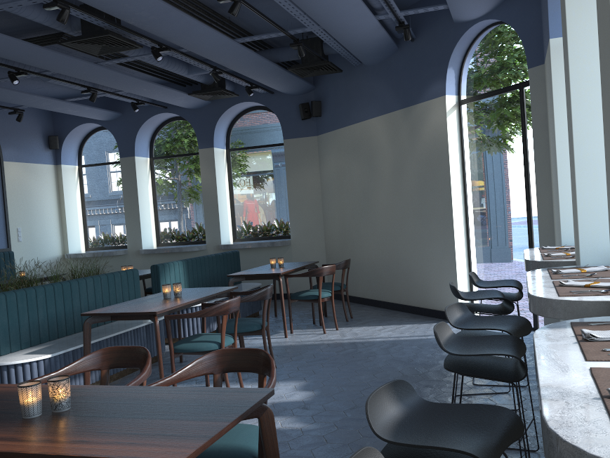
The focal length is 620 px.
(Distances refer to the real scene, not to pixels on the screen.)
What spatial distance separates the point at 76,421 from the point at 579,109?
3.01 meters

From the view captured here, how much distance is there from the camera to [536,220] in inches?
253

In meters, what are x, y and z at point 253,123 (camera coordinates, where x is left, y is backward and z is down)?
(0.91, -11.14, -1.87)

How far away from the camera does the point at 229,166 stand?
11.3 metres

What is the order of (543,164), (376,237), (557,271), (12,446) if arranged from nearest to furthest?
(12,446) < (557,271) < (543,164) < (376,237)

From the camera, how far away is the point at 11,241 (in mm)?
10798

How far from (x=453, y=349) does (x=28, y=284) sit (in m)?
7.07

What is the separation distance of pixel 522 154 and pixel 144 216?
23.9ft

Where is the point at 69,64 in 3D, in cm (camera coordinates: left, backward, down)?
(282, -760, -198)

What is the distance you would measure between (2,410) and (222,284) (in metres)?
6.41

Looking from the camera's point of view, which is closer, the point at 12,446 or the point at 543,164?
the point at 12,446

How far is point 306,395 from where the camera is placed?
4.85 meters

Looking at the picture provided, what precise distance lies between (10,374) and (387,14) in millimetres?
5010

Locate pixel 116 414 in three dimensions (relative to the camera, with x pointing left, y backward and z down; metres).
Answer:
(0.66, -2.21, 0.65)

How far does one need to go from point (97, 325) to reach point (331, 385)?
2549mm

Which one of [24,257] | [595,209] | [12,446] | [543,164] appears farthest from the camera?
[24,257]

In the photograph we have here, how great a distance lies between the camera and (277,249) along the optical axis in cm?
1056

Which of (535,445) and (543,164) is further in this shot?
(543,164)

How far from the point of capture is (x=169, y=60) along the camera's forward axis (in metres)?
8.69

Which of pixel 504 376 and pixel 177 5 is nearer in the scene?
pixel 504 376

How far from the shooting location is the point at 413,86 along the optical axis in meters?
7.81

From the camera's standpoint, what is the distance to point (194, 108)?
1089 cm

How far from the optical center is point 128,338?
5.98m
